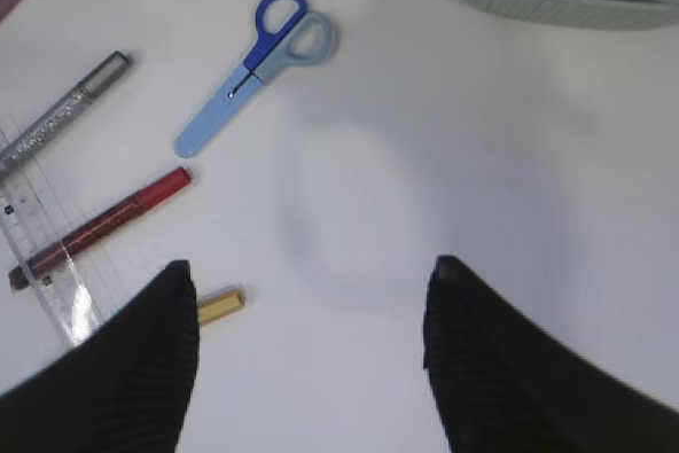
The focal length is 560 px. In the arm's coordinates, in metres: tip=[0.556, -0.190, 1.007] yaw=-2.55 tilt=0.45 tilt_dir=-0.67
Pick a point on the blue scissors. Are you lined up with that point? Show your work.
Blue scissors: at (256, 69)
Spot straight below the gripper: (355, 199)
Gap right in the image ≈ -0.059 m
Gap up in the image ≈ 0.079 m
Image right, in the arm's axes = (cos(yaw), sin(yaw)) = (cos(-2.55), sin(-2.55)) = (-0.830, -0.558)
Image up, in the arm's axes = (-sin(yaw), cos(yaw)) = (0.558, -0.830)
Move = gap right × image right + gap up × image up = -0.059 × (-0.830, -0.558) + 0.079 × (0.558, -0.830) = (0.093, -0.033) m
Goal = tip + move = (0.556, -0.190) + (0.093, -0.033) = (0.649, -0.223) m
Distance to move = √(0.093² + (-0.033)²) = 0.099 m
Lined up (within 0.02 m)? 0.099 ≥ 0.02, so no
